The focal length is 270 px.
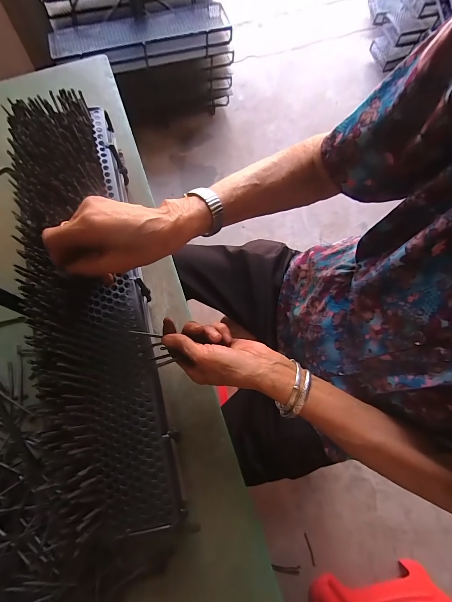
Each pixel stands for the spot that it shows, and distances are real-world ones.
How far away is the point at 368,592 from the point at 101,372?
1017mm

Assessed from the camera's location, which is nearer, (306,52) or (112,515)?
(112,515)

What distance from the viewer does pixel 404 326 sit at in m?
0.274

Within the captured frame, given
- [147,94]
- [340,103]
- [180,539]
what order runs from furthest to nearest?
[340,103], [147,94], [180,539]

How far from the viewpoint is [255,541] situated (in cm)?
33.8

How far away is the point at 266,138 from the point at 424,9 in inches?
33.42

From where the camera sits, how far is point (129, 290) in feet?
1.183

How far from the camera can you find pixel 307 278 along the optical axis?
473mm

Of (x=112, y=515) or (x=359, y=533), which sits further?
(x=359, y=533)

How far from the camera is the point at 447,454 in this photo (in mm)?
276

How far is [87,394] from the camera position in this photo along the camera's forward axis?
0.310 meters

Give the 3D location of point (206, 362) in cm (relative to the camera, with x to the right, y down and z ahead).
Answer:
(-2.3, 7.3, 29.4)

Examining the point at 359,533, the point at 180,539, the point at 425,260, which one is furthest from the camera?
the point at 359,533

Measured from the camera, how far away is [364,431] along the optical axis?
0.917ft

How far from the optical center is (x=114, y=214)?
0.262 metres

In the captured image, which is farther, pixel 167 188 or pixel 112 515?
pixel 167 188

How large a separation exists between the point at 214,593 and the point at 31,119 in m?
0.699

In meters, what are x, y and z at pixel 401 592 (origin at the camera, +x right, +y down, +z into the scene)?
(0.498, 0.838, 0.690)

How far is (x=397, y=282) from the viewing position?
27.6 centimetres

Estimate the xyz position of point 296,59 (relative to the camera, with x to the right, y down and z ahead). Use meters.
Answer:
(0.324, -1.132, 1.587)

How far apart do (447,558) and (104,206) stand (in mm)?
1517

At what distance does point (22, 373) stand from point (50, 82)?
1.917 feet

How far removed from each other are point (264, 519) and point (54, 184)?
101.7cm
